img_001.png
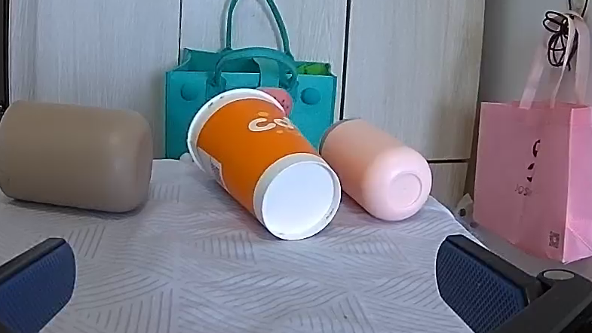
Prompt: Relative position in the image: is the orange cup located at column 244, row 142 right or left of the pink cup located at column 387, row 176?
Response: left

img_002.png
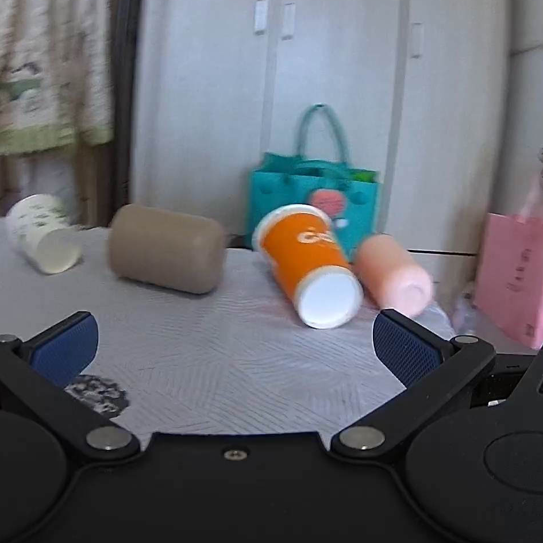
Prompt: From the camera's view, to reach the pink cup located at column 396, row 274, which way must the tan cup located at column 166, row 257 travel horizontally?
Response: right

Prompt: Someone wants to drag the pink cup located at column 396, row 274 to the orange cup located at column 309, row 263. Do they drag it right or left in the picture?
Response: left

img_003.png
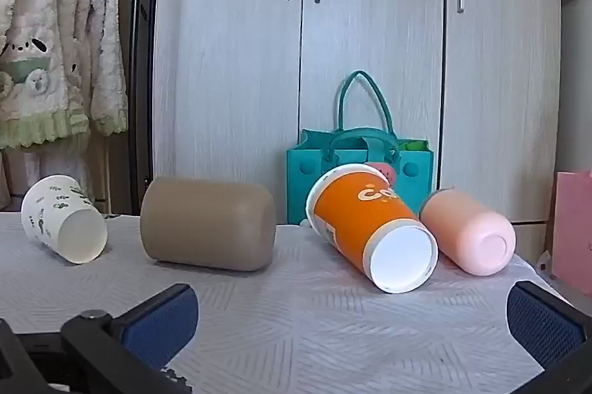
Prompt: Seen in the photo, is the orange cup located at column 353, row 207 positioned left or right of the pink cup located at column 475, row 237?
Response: left

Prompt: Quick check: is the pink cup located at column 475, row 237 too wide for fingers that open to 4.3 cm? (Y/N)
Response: Y.

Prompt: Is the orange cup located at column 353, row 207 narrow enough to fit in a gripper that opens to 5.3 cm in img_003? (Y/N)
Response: N.

